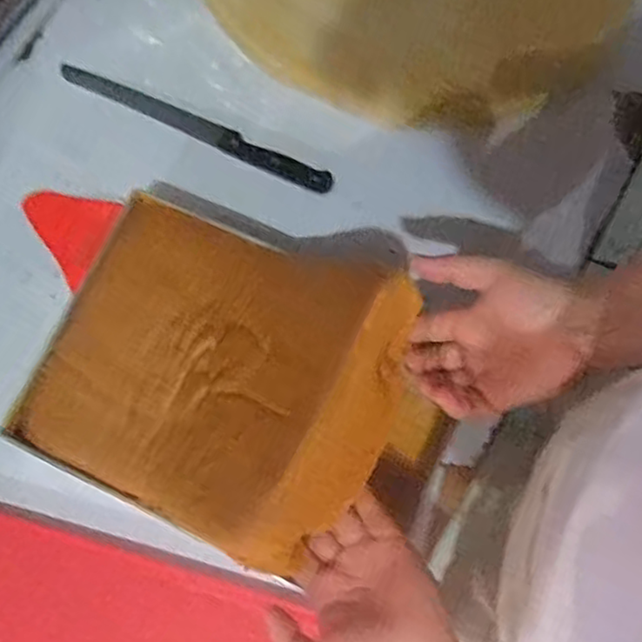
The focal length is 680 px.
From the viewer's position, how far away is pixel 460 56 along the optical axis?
2.258 feet

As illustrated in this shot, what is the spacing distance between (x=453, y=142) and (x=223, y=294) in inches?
12.22

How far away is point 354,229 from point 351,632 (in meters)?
0.396

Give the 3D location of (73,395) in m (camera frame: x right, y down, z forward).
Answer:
(-0.204, 0.061, 0.563)

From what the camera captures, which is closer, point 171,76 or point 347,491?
point 347,491

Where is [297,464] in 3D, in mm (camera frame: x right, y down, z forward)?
(-16, 98, 464)

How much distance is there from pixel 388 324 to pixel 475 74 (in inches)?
13.23

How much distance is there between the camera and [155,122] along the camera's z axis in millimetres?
700

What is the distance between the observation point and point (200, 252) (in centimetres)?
58.1

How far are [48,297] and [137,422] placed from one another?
19.1cm

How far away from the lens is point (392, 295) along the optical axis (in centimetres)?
49.2

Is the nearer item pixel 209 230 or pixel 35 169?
pixel 209 230

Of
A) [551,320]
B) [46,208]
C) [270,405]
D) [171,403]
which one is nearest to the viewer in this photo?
[551,320]

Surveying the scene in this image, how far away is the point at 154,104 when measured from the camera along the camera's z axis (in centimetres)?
70.9

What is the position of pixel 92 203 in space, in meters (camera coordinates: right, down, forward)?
(-0.227, -0.117, 0.681)

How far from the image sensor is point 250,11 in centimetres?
69.8

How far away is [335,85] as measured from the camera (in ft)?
2.304

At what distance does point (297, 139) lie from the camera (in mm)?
705

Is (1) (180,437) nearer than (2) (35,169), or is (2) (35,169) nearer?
(1) (180,437)

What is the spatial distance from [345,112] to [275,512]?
1.418 feet

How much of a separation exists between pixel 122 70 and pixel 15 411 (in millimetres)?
372

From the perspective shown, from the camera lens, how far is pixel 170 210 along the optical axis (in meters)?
0.597

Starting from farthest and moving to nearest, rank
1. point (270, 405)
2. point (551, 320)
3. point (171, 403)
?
1. point (171, 403)
2. point (270, 405)
3. point (551, 320)
